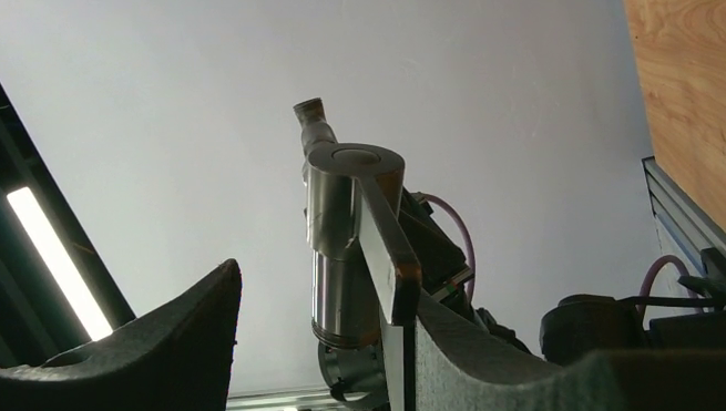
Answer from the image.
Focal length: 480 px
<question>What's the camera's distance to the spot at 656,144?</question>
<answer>20.8 inches.</answer>
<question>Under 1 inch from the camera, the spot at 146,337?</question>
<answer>No.</answer>
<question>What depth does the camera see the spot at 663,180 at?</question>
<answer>21.4 inches.</answer>
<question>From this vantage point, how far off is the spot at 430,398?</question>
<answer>3.1 inches.</answer>
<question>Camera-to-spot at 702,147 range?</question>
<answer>15.2 inches.</answer>
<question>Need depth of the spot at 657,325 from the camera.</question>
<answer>14.3 inches.</answer>
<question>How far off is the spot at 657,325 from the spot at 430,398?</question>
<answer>13.9 inches.</answer>
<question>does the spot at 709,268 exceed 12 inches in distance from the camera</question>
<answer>Yes.</answer>
